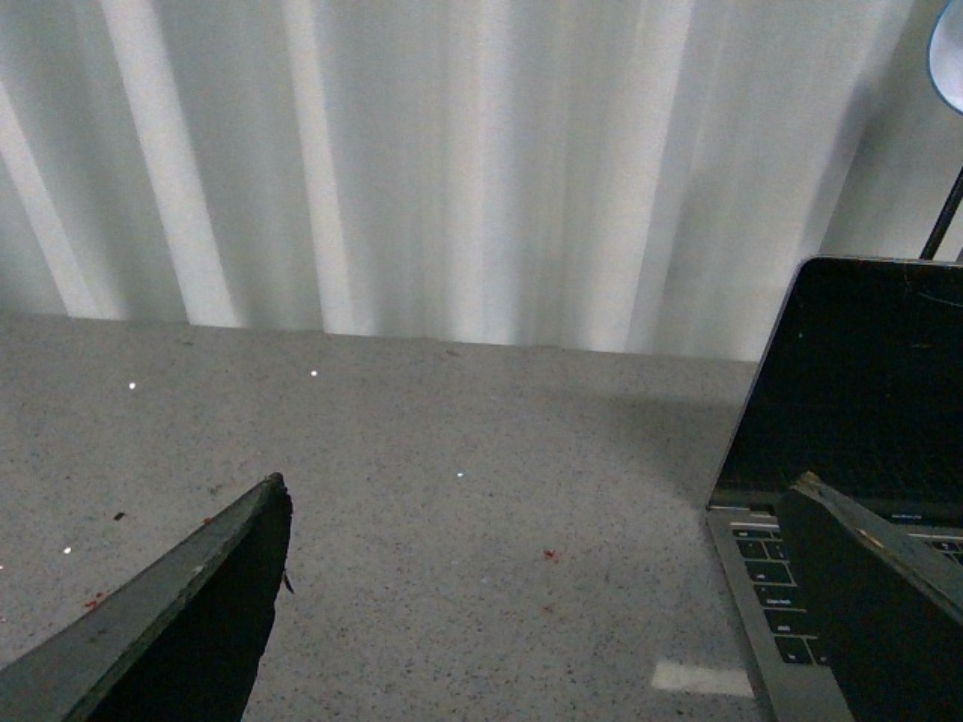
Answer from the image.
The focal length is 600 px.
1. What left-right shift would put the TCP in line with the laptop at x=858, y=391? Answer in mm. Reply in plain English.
228 millimetres right to line up with the laptop at x=858, y=391.
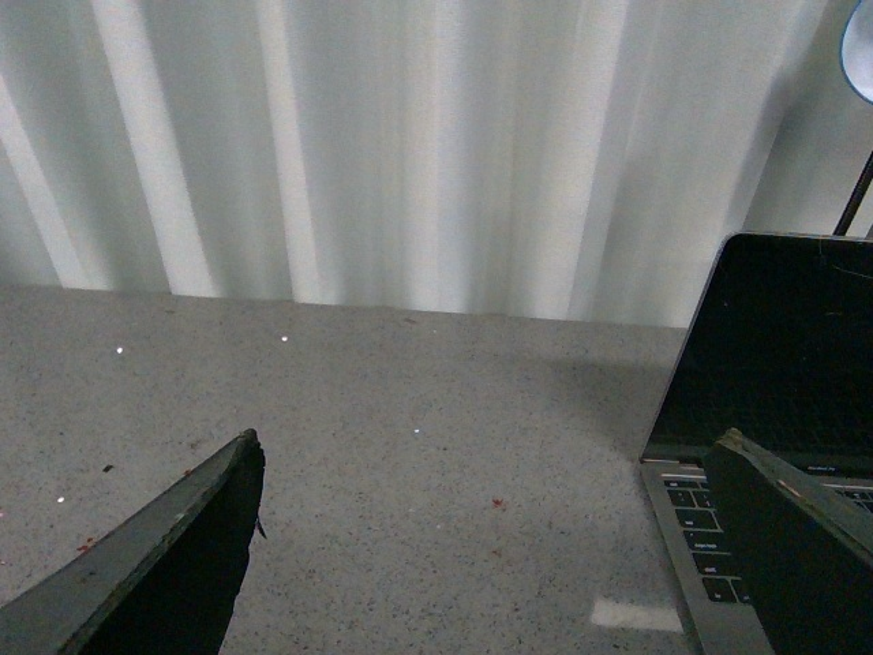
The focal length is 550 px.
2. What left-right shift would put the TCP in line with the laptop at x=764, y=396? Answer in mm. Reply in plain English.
232 millimetres right to line up with the laptop at x=764, y=396.
